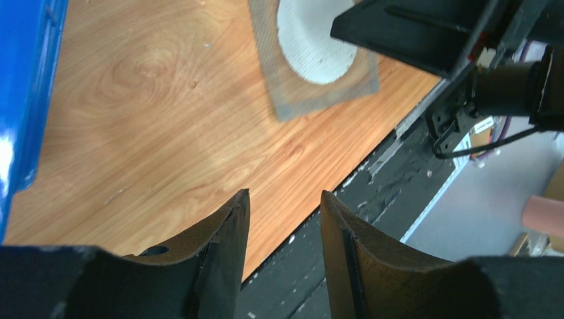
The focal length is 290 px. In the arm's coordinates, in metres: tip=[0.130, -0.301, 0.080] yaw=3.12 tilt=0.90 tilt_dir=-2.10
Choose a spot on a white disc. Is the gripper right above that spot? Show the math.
White disc: at (320, 56)
Going straight down, the gripper lands at: (231, 173)
Offset right in the image ≈ 0.076 m
Offset up in the image ≈ 0.091 m
Image right, in the arm's axes = (cos(yaw), sin(yaw)) = (cos(3.12), sin(3.12)) = (-1.000, 0.022)
Image up, in the arm's axes = (-sin(yaw), cos(yaw)) = (-0.022, -1.000)
Move = offset right × image right + offset up × image up = 0.076 × (-1.000, 0.022) + 0.091 × (-0.022, -1.000) = (-0.078, -0.089) m
New position = tip + move = (0.130, -0.301) + (-0.078, -0.089) = (0.052, -0.390) m
Distance to move = √((-0.078)² + (-0.089)²) = 0.118 m
Lined up (within 0.02 m)? 0.118 ≥ 0.02, so no
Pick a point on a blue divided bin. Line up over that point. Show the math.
Blue divided bin: at (32, 18)
Going straight down, the gripper lands at: (231, 173)
Offset right in the image ≈ -0.092 m
Offset up in the image ≈ 0.065 m
Image right, in the arm's axes = (cos(yaw), sin(yaw)) = (cos(3.12), sin(3.12)) = (-1.000, 0.022)
Image up, in the arm's axes = (-sin(yaw), cos(yaw)) = (-0.022, -1.000)
Move = offset right × image right + offset up × image up = -0.092 × (-1.000, 0.022) + 0.065 × (-0.022, -1.000) = (0.091, -0.067) m
New position = tip + move = (0.130, -0.301) + (0.091, -0.067) = (0.221, -0.368) m
Distance to move = √(0.091² + (-0.067)²) = 0.113 m
Lined up before moving (within 0.02 m)? 0.113 ≥ 0.02, so no
